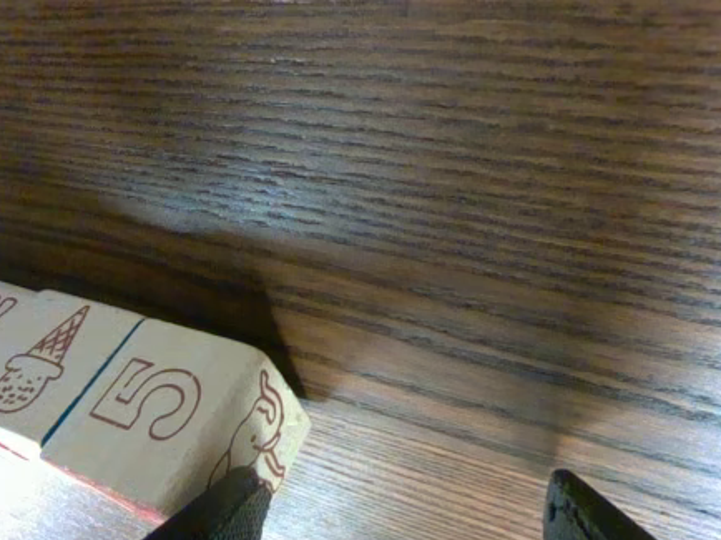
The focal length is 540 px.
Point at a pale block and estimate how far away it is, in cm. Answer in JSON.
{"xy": [188, 414], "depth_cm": 9.4}
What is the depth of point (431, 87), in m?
0.076
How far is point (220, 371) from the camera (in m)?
0.099
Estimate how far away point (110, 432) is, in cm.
9.3
